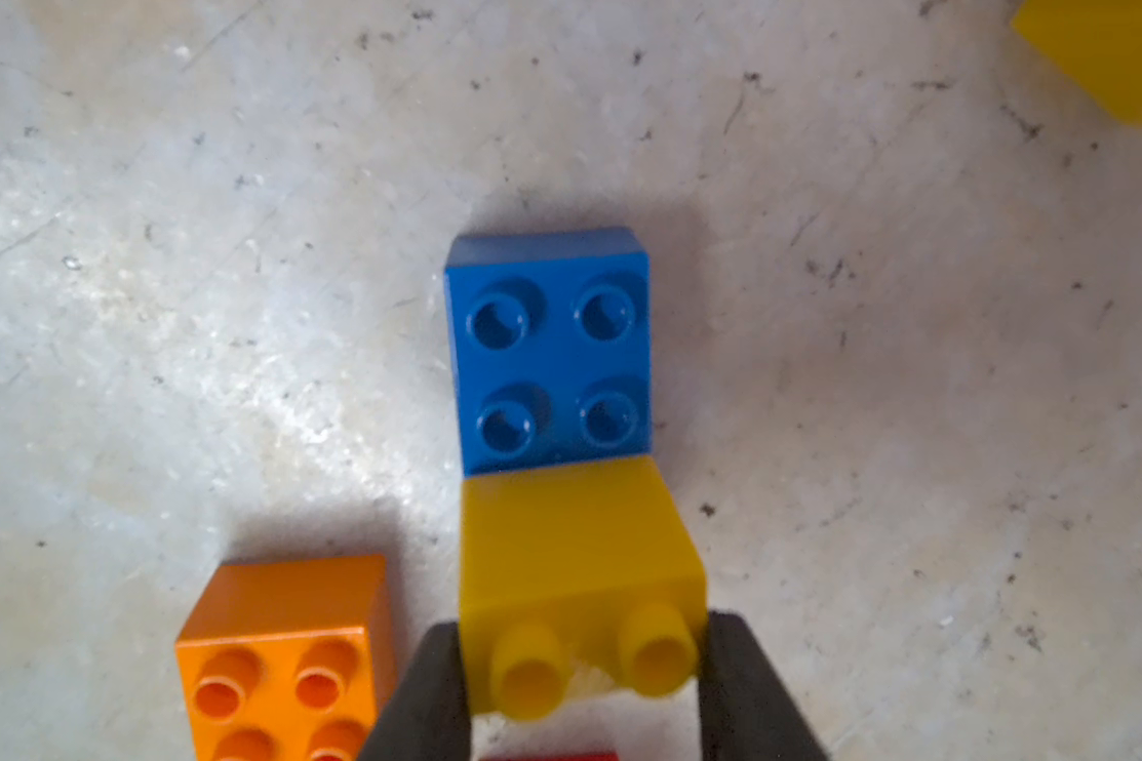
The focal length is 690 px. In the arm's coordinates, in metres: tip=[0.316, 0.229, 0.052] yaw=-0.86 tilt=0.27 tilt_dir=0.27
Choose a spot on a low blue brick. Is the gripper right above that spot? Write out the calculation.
Low blue brick: pixel (549, 353)
Going straight down, the gripper lands at: (582, 678)
Error right in the picture: about -0.002 m
Error up in the picture: about 0.037 m
Picture right, in the arm's axes = (cos(yaw), sin(yaw)) = (cos(-0.86), sin(-0.86)) = (0.652, -0.758)
Picture up, in the arm's axes = (-sin(yaw), cos(yaw)) = (0.758, 0.652)
Move = error right * picture right + error up * picture up = -0.002 * (0.652, -0.758) + 0.037 * (0.758, 0.652) = (0.027, 0.026) m
Target = tip + move = (0.316, 0.229) + (0.027, 0.026) = (0.343, 0.255) m
Length of the move = sqrt(0.027^2 + 0.026^2) = 0.037 m
Lined up (within 0.02 m)? 0.037 >= 0.02, so no
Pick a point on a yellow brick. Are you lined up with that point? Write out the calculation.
Yellow brick: pixel (578, 543)
Going straight down, the gripper lands at: (582, 678)
Error right in the picture: about -0.001 m
Error up in the picture: about 0.018 m
Picture right, in the arm's axes = (cos(yaw), sin(yaw)) = (cos(-0.86), sin(-0.86)) = (0.652, -0.758)
Picture up, in the arm's axes = (-sin(yaw), cos(yaw)) = (0.758, 0.652)
Move = error right * picture right + error up * picture up = -0.001 * (0.652, -0.758) + 0.018 * (0.758, 0.652) = (0.013, 0.012) m
Target = tip + move = (0.316, 0.229) + (0.013, 0.012) = (0.329, 0.241) m
Length of the move = sqrt(0.013^2 + 0.012^2) = 0.018 m
Lined up (within 0.02 m)? 0.018 < 0.02, so yes
